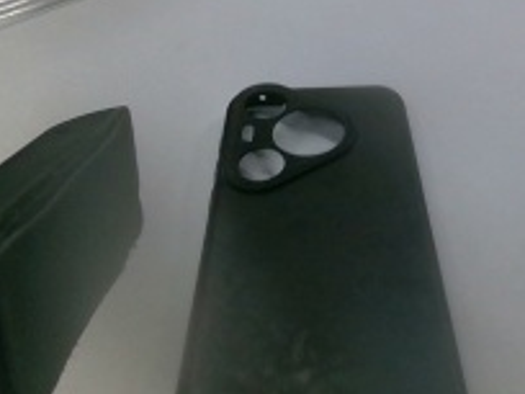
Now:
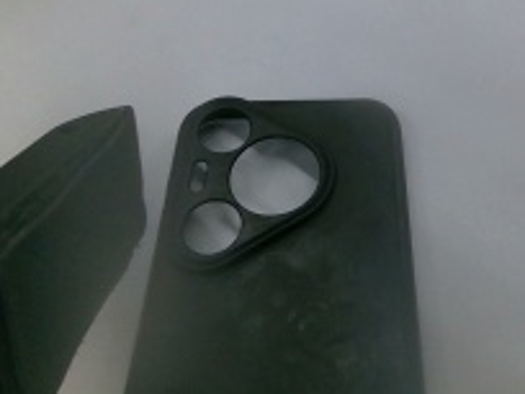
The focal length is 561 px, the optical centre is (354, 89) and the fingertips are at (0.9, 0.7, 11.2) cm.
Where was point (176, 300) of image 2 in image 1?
[235, 209]
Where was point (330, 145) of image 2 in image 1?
[351, 112]
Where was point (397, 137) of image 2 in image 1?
[403, 112]
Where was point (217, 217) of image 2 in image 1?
[264, 158]
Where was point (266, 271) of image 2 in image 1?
[306, 190]
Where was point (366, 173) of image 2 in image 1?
[382, 130]
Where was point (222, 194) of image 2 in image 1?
[267, 144]
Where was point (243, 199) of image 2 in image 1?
[283, 147]
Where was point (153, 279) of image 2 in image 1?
[214, 204]
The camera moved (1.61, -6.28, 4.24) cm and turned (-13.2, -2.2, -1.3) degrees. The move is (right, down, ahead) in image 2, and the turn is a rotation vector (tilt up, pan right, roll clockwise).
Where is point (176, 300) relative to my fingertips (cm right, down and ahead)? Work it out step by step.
Match in image 1: (235, 209)
Lens distortion: small
Without the rotation = (235, 209) rotated by (13.2, 2.2, 1.3) degrees = (259, 75)
Shift in y = 75 - 300 = -225 px
Pixels from centre = 75 - 89 = -14 px
Depth = (focal length · move down - pixels from centre · move ahead) / shift = (561 · (-6.28) - (-14) · 4.24) / (-225) = (-3523.08 - (-59.36)) / (-225) = -3463.72 / (-225) = 15.4 cm
Right of the camera = (x - centre x) · depth / focal length = (176 - 354) · 15.4 / 561 = -4.9 cm
Down from the camera = (y - centre y) · depth / focal length = (300 - 89) · 15.4 / 561 = 5.8 cm
Offset = (right, down, depth) - fingertips = (-4.9, 5.8, 15.4) - (0.9, 0.7, 11.2) = (-5.8, 5.1, 4.2) cm
Between the fingers? no
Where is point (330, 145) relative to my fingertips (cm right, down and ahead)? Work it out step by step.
Match in image 1: (351, 112)
Lens distortion: small
Without the rotation = (351, 112) rotated by (13.2, 2.2, 1.3) degrees = (374, -18)
Shift in y = -18 - 145 = -163 px
Pixels from centre = -18 - 89 = -107 px
Depth = (focal length · move down - pixels from centre · move ahead) / shift = (561 · (-6.28) - (-107) · 4.24) / (-163) = (-3523.08 - (-453.68)) / (-163) = -3069.4 / (-163) = 18.8 cm
Right of the camera = (x - centre x) · depth / focal length = (330 - 354) · 18.8 / 561 = -0.8 cm
Down from the camera = (y - centre y) · depth / focal length = (145 - 89) · 18.8 / 561 = 1.9 cm
Offset = (right, down, depth) - fingertips = (-0.8, 1.9, 18.8) - (0.9, 0.7, 11.2) = (-1.7, 1.2, 7.6) cm
Between the fingers? no
